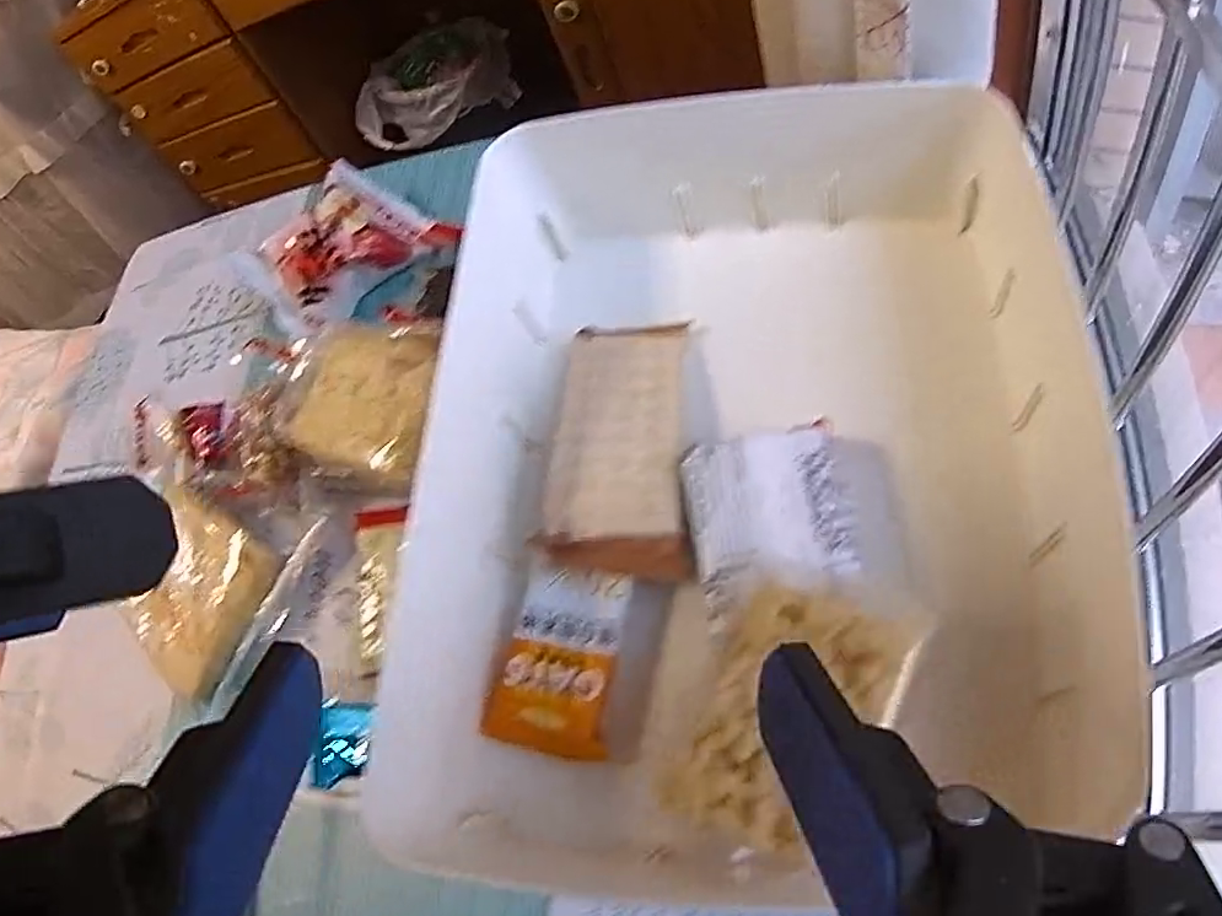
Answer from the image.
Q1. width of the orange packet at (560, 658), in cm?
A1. 4.5 cm

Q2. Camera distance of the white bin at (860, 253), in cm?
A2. 34.5 cm

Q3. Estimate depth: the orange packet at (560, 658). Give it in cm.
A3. 29.1 cm

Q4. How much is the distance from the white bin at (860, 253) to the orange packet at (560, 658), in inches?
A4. 9.6 in

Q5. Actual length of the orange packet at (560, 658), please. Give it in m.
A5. 0.074 m

